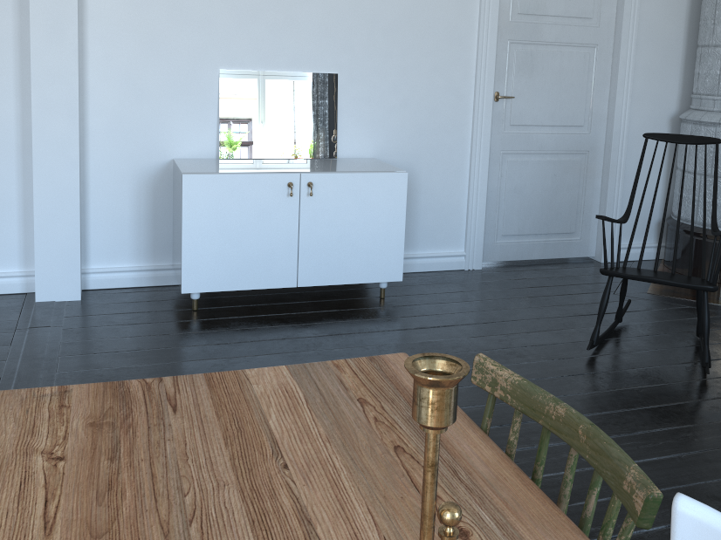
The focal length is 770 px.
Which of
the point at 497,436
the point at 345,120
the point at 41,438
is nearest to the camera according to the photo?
the point at 41,438

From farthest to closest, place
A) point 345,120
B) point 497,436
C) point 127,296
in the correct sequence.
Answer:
point 345,120, point 127,296, point 497,436

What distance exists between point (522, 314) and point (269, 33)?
2108mm

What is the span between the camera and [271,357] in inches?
138

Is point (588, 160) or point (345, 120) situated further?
point (588, 160)

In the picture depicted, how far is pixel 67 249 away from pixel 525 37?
3046 mm

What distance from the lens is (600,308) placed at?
12.1ft

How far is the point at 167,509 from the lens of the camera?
1118 mm

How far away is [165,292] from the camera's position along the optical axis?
171 inches

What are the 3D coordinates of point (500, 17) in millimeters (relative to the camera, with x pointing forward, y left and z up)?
(4719, -891, 1600)

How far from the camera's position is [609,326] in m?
3.97

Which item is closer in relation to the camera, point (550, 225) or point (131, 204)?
point (131, 204)

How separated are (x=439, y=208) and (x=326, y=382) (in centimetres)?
346

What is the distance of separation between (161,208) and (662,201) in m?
3.44

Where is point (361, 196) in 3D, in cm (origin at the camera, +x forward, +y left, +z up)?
(410, -1, 39)

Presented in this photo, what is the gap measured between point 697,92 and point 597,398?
8.90 feet

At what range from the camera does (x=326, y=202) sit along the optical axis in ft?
13.3

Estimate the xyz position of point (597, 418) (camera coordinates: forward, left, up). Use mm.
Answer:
(3067, -915, -566)

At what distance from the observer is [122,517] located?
3.59 ft

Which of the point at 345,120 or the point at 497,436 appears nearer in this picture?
the point at 497,436

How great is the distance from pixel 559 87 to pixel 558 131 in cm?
29

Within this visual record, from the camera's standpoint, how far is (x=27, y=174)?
4.07 m

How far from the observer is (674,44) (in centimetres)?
512
